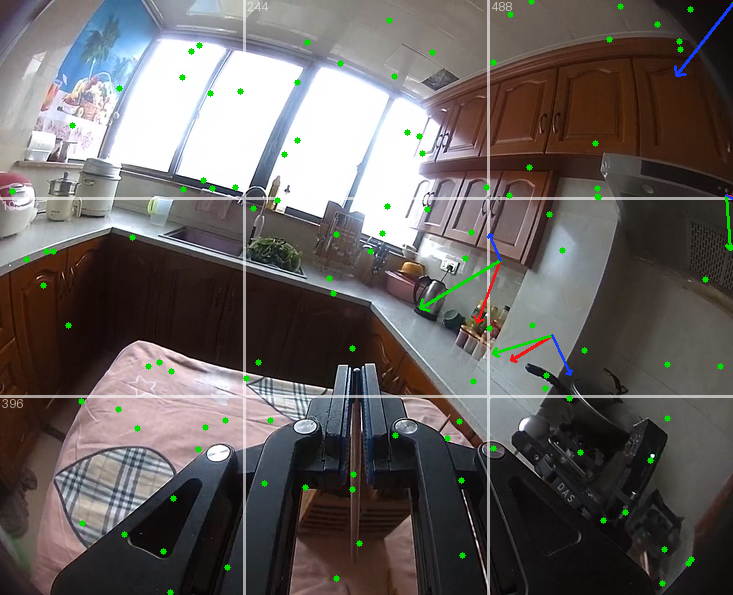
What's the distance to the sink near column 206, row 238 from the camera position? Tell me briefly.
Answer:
Depth: 145.9 cm.
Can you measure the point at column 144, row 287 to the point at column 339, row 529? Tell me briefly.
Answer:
Close to 133.8 cm.
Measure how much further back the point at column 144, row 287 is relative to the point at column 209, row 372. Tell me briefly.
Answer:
by 57.3 cm
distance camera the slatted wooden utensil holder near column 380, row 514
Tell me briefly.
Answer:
That's 27.9 cm.
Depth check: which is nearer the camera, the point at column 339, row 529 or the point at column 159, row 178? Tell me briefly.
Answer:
The nearer one is the point at column 339, row 529.
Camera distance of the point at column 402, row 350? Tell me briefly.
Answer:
The camera is 108.1 cm from the point at column 402, row 350.
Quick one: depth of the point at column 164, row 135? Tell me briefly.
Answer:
Roughly 143.4 cm.
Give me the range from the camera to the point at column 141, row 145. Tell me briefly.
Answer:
That's 139.7 cm.
